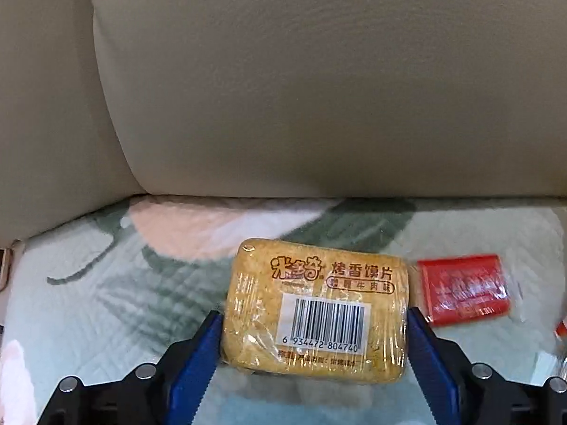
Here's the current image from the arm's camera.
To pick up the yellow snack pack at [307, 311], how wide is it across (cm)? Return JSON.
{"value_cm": 6.7}
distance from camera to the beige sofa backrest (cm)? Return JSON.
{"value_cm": 8.1}
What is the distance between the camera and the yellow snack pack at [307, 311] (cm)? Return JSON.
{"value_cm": 10.3}
